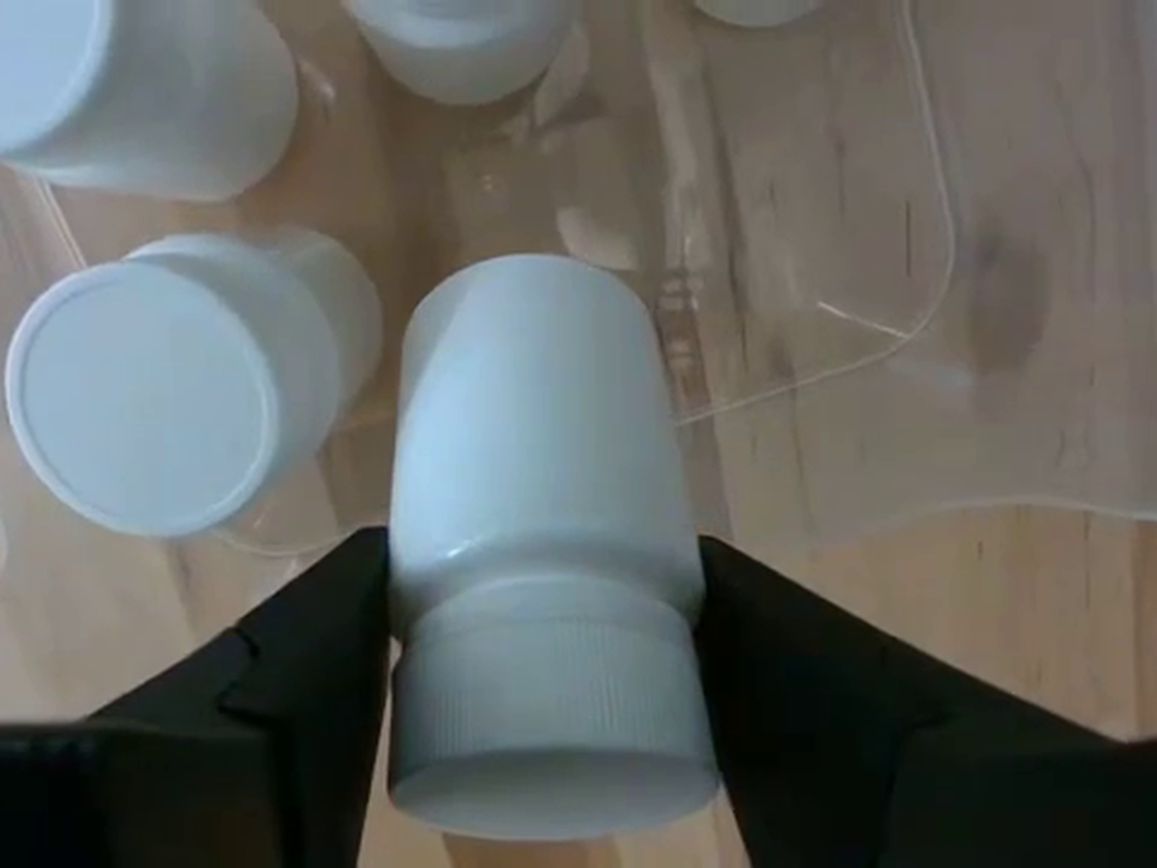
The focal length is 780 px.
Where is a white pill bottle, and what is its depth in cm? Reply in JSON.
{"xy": [541, 483], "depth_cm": 9.3}
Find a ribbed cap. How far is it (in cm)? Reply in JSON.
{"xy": [550, 705], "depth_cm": 7.7}
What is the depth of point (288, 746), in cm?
6.4
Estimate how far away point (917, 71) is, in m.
0.170
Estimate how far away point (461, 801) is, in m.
0.085
